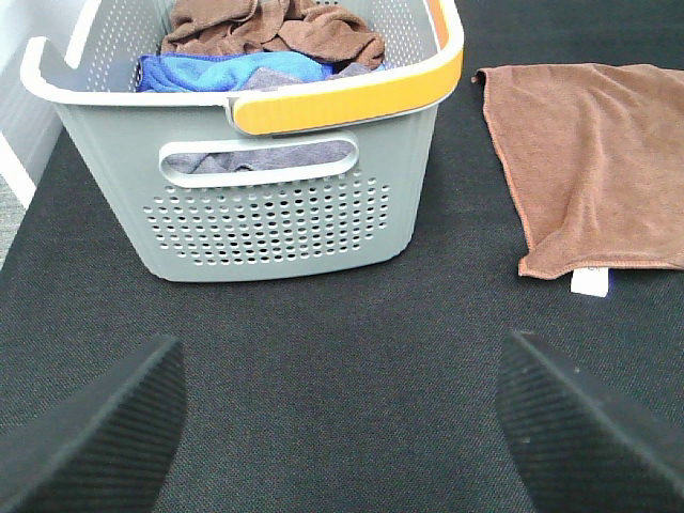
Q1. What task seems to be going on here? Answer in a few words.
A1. Sorting or folding laundry

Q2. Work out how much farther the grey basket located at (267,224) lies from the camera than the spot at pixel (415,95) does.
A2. About 7.1 cm.

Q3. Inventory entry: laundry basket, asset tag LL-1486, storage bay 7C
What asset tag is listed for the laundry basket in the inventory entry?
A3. LL-1486

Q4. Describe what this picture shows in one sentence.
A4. A light grey laundry basket with a yellow-orange strip on its rim holds brown, blue and grey cloths on a black surface, with a brown cloth lying to its right and dark gripper fingers at the bottom edge.

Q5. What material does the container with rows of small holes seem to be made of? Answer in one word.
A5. Plastic

